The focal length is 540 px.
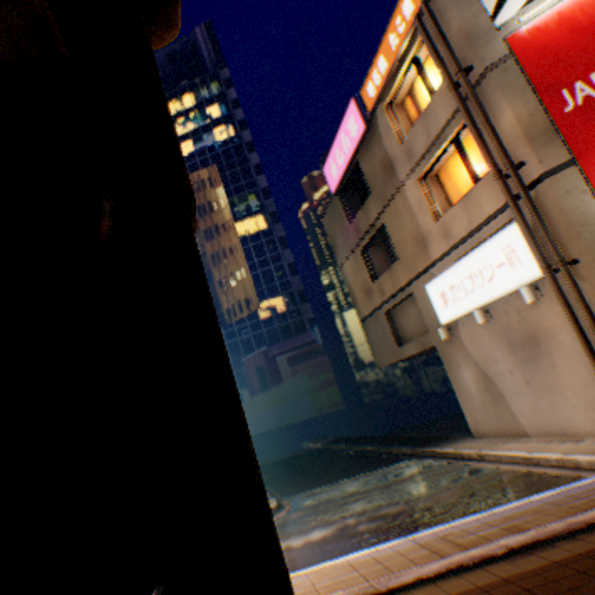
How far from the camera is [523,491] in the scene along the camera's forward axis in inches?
468

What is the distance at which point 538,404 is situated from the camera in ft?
53.7

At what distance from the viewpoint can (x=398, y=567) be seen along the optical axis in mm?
8439

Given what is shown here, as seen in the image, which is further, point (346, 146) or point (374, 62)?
point (346, 146)

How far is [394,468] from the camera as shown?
19.7 m

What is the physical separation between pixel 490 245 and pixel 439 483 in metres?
6.31

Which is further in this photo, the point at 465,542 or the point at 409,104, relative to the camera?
the point at 409,104

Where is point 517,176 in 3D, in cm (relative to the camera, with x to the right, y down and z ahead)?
(510, -298, 1348)

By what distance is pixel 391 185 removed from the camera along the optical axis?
20554mm

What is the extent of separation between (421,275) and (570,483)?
35.3ft

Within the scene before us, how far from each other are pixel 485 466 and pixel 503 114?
9005 mm

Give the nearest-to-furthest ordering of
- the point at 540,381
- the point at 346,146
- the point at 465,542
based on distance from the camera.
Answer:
the point at 465,542 → the point at 540,381 → the point at 346,146

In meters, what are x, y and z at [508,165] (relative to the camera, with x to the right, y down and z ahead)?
(4.96, -3.28, 13.54)

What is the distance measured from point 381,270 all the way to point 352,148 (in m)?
6.23

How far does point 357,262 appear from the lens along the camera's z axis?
87.2 feet

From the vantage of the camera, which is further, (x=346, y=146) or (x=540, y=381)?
(x=346, y=146)

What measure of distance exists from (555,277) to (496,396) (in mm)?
5871

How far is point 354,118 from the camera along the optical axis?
21180 millimetres

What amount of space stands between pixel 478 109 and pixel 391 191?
6.99 meters

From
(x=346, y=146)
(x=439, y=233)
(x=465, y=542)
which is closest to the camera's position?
(x=465, y=542)

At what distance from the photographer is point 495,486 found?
511 inches

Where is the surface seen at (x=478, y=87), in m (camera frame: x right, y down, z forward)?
(4.56, -5.46, 14.09)

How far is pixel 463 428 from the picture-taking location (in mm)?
24083
